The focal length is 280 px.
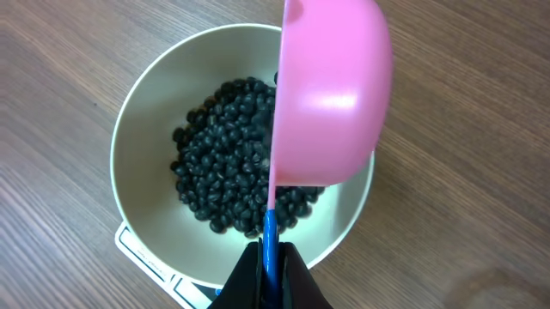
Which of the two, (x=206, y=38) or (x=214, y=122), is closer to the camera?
(x=206, y=38)

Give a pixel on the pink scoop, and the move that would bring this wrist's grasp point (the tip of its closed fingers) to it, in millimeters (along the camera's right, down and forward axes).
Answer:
(331, 95), offset (19, -54, -5)

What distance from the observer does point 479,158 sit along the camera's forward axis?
24.7cm

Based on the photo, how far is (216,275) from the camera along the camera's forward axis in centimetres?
16.9

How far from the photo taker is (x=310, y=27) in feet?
0.29

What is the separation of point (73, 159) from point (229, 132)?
0.675 ft

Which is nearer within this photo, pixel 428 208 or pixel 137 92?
pixel 137 92

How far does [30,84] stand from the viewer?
0.33m

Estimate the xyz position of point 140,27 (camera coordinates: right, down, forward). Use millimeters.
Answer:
(-152, -146, 320)

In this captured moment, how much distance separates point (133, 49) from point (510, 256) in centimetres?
42.2

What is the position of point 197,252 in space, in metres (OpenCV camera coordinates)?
(-0.051, 0.068, 0.191)

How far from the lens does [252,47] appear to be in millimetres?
203

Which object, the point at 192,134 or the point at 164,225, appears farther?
the point at 192,134

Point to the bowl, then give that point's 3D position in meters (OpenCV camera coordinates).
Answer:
[142, 146], at (-0.095, -0.006, 0.204)

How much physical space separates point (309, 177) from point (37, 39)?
0.41m

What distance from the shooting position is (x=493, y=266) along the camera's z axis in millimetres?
232

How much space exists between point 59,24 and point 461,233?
491mm

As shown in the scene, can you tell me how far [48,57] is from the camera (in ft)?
1.09

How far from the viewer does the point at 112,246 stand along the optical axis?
0.28 m
